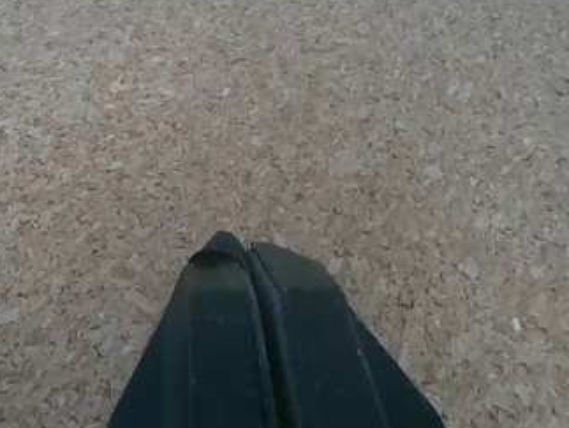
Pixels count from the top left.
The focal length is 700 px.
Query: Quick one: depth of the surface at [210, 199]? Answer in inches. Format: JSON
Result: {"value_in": 4.7}
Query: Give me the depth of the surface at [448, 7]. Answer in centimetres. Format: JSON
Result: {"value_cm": 17.2}
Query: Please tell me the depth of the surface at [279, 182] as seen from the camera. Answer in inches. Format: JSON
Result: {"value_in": 4.9}
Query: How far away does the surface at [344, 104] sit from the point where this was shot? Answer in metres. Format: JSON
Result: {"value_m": 0.142}
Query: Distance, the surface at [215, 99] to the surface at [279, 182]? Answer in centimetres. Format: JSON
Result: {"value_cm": 2.4}
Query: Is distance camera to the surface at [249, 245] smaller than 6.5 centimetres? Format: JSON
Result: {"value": false}
